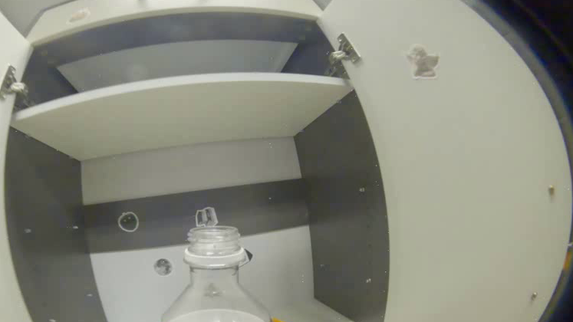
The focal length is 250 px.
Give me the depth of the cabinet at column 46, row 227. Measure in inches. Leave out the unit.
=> 9.4
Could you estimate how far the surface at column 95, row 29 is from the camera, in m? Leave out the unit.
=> 0.275
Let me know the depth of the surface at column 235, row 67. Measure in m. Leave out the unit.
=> 0.563
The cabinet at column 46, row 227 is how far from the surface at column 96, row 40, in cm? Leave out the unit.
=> 40.1
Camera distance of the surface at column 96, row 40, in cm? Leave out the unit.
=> 30.2
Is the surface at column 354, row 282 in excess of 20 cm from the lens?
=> Yes
